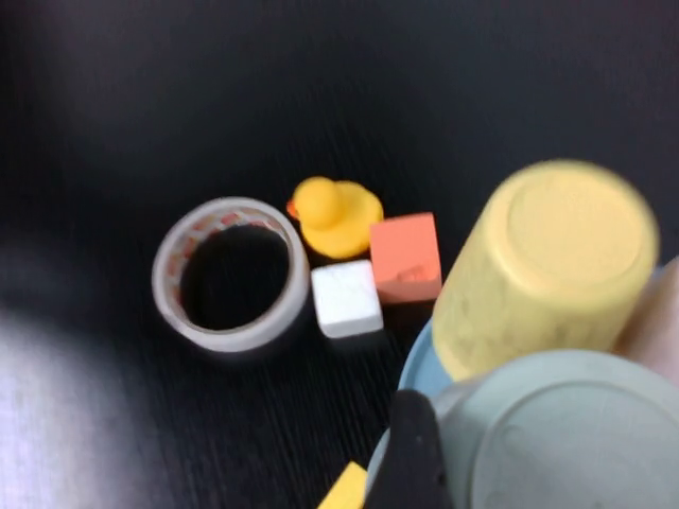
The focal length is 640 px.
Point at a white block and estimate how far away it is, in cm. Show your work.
Position in the image: (345, 292)
Edge pixels: (339, 264), (353, 334)
Span in pixels = √((353 - 339)² + (334 - 264)²) = 71 px
Actual span ≈ 4.2 cm
Depth = focal length × actual span / span in pixels = 640 × 4.2 / 71 = 37.9 cm
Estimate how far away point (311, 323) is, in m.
0.39
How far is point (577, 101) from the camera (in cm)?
42.7
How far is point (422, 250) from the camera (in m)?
0.37
